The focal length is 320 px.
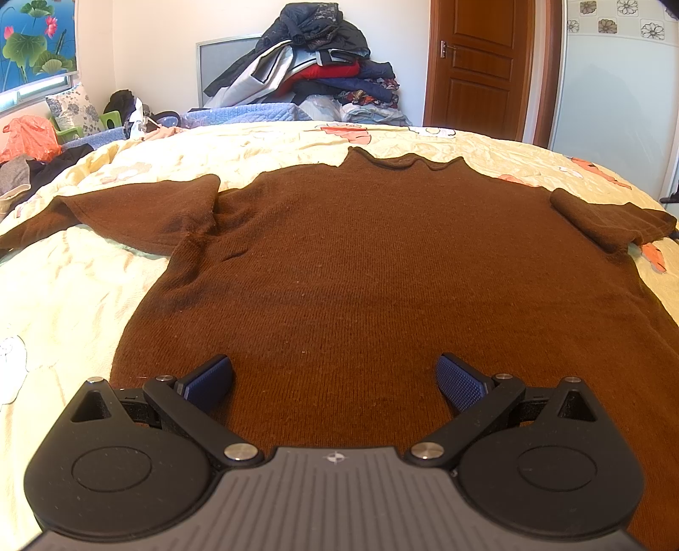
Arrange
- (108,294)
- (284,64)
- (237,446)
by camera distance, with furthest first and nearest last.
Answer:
1. (284,64)
2. (108,294)
3. (237,446)

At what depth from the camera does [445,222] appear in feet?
0.846

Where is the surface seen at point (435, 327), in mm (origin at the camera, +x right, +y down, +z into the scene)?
(54, 24, 167)

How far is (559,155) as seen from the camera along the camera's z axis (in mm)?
597

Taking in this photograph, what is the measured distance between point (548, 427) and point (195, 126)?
1071mm

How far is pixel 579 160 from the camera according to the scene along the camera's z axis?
592mm

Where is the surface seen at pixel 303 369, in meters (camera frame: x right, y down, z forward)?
(-0.016, 0.041, 0.148)

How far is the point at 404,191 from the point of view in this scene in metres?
0.311

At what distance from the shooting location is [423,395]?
5.34 inches

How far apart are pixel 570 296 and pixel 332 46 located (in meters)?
2.009

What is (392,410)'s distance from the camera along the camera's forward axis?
131 mm

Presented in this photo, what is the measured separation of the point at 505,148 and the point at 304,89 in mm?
1607

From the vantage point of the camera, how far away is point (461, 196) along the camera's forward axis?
0.310m

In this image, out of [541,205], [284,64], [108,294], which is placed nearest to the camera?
[108,294]

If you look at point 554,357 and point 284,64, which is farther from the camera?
point 284,64

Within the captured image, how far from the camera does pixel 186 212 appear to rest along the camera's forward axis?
0.230 metres

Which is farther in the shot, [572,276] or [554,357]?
[572,276]

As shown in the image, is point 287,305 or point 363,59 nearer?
point 287,305

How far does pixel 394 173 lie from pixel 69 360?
1.188ft

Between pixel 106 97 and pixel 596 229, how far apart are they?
3379 millimetres

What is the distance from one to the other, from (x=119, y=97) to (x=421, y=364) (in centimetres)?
327.5

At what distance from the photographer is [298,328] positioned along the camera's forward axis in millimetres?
168

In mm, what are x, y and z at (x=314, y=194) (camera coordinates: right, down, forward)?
(-22, -84, 291)
